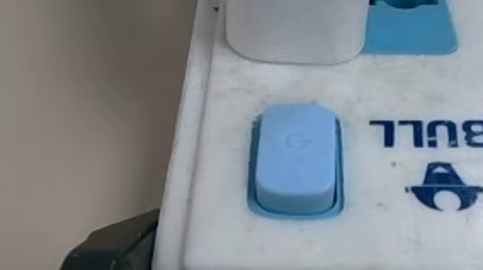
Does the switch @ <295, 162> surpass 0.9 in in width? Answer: No.
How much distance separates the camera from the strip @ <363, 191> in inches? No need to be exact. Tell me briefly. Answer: I'd say 4 in.
